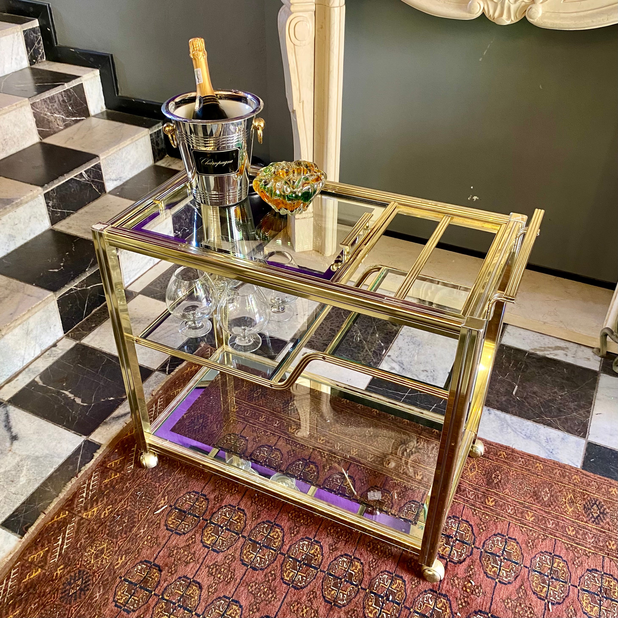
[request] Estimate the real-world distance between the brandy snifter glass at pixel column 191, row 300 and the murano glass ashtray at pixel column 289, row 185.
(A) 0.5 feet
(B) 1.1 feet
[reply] B
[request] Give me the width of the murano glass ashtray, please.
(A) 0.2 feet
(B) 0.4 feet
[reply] B
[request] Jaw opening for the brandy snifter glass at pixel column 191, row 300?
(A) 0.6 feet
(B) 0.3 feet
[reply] B
